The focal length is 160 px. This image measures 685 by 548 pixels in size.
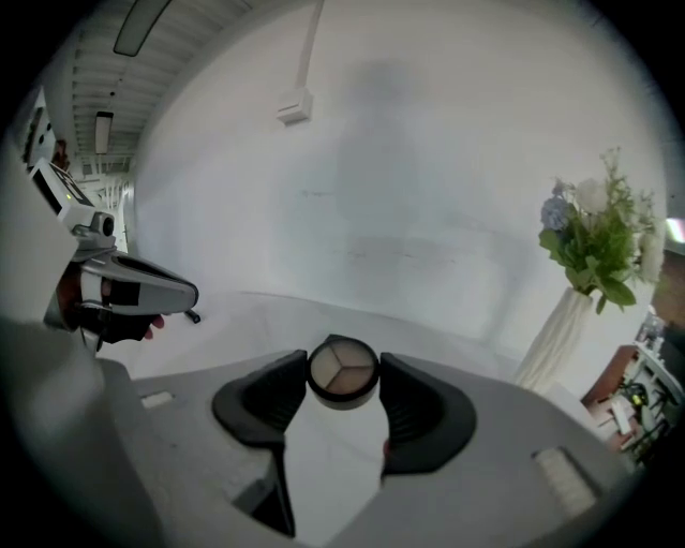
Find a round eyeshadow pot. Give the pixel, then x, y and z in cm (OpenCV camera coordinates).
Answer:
(343,372), at (0.1, 6.4, 9.5)

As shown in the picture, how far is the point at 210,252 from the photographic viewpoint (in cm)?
62.1

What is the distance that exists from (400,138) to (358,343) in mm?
423

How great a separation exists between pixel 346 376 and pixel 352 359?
12 mm

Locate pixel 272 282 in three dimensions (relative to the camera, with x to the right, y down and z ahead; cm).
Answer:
(-23.7, 3.0, 52.6)

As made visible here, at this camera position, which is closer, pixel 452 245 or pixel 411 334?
pixel 452 245

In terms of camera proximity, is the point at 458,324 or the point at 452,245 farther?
the point at 458,324

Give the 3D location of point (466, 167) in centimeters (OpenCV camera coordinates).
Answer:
(27.7, -23.6, 26.7)

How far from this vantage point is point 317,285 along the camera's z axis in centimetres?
47.0

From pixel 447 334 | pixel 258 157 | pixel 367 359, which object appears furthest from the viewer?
pixel 258 157

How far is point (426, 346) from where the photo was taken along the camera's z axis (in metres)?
0.320

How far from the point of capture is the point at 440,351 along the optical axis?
30.4cm

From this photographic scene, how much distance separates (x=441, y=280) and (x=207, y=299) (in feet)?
2.269

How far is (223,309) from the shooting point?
403 mm

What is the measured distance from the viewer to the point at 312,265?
458 mm

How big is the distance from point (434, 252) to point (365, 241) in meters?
0.169

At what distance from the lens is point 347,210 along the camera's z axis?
0.384m

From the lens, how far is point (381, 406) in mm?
197
